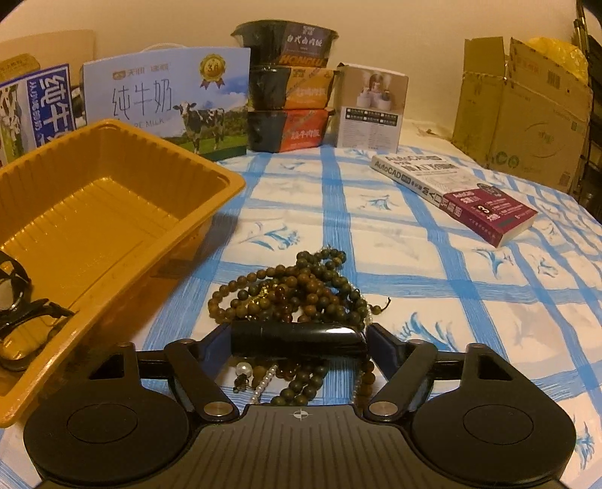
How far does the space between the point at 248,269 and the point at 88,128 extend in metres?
0.250

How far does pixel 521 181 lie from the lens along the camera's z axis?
0.553 meters

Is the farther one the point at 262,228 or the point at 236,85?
the point at 236,85

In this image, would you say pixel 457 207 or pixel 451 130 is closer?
pixel 457 207

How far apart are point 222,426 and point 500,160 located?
2.779 ft

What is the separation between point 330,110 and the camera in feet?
1.699

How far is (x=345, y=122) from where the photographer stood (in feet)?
1.674

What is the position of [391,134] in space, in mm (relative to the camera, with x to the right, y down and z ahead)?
(189, -260, 523)

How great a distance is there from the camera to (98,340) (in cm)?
15.1

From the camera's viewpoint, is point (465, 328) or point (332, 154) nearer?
point (465, 328)

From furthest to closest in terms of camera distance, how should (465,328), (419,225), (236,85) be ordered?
(236,85) > (419,225) > (465,328)

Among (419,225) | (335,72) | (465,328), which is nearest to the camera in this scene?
(465,328)

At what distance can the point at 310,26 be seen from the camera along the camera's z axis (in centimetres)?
37.0

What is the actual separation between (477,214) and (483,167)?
470mm

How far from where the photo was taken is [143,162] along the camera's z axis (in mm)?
250

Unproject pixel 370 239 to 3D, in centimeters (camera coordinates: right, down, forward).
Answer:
(7.0, -2.1, 27.4)

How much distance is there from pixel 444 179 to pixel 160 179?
1.325 ft

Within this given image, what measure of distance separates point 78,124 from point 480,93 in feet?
3.054

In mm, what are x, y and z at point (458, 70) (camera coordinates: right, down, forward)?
(670, -802, 848)

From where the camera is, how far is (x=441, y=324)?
0.619 feet

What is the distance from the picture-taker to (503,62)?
43.9cm

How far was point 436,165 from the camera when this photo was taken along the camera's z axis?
0.452 m

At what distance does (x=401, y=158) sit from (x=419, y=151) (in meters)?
0.236
